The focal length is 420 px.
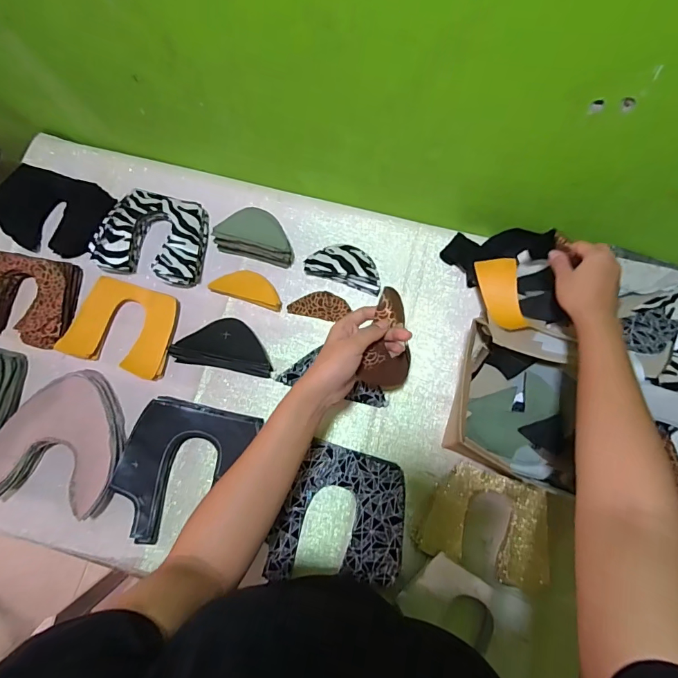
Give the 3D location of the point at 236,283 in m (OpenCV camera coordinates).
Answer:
(-0.159, -0.085, 0.650)

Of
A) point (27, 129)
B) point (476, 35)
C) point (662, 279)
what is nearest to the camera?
point (476, 35)

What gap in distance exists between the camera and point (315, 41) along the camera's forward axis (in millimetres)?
433

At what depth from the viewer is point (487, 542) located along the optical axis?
1.806 ft

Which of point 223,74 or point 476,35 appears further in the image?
point 223,74

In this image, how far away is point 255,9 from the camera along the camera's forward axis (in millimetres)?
424

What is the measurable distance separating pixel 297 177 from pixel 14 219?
0.453m

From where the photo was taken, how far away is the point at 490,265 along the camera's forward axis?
1.870 ft

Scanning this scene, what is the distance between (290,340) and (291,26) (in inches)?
14.92

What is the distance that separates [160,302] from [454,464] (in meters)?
0.485

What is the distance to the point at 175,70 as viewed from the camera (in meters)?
0.525

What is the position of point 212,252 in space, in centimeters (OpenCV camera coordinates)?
(-20.4, -13.9, 67.3)

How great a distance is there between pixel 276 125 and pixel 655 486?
57.2 centimetres

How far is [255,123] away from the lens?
1.865 ft

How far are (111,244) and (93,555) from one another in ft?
1.432

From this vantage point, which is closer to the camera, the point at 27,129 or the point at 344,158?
the point at 344,158

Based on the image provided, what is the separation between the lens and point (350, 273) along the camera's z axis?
62.7 cm

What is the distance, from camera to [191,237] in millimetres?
627

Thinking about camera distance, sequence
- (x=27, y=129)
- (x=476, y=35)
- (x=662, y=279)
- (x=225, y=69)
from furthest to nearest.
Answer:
(x=27, y=129) → (x=662, y=279) → (x=225, y=69) → (x=476, y=35)

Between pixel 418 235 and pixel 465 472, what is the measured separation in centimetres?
36.2

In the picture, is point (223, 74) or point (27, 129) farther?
point (27, 129)

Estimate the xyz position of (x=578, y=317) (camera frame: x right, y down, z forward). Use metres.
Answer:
(0.265, -0.023, 0.465)

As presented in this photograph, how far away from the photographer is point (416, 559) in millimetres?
538
